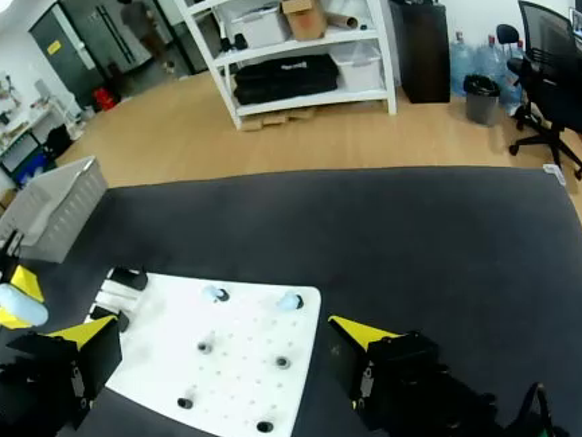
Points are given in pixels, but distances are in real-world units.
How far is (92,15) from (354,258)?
4341 mm

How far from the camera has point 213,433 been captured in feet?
0.636

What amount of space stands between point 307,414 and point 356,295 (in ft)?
0.397

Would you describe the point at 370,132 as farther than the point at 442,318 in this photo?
Yes

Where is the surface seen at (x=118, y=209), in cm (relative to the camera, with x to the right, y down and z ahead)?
(-31.7, -1.9, 46.1)

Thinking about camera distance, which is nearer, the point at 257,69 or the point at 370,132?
the point at 370,132

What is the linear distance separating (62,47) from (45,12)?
722 mm

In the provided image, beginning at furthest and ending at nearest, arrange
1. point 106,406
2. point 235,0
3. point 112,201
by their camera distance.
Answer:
point 235,0 > point 112,201 > point 106,406

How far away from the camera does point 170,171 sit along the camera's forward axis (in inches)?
74.21

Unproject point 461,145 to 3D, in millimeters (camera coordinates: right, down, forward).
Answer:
(1003, -406, 1389)

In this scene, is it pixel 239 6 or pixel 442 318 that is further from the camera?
pixel 239 6

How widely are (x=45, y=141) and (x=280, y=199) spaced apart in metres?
4.697

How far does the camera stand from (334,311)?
260mm

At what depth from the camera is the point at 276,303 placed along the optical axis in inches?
10.83

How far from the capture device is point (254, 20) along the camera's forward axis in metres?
1.387

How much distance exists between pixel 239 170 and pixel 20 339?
168.9cm

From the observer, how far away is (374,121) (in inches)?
67.35

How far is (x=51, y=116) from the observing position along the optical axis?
312.2 centimetres

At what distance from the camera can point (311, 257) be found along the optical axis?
0.307 metres

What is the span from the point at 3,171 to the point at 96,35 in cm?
233.1

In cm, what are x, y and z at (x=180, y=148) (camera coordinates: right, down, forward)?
(-84.8, -55.8, 206.8)

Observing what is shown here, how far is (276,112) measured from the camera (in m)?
1.974

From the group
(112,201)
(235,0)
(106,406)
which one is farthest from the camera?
(235,0)
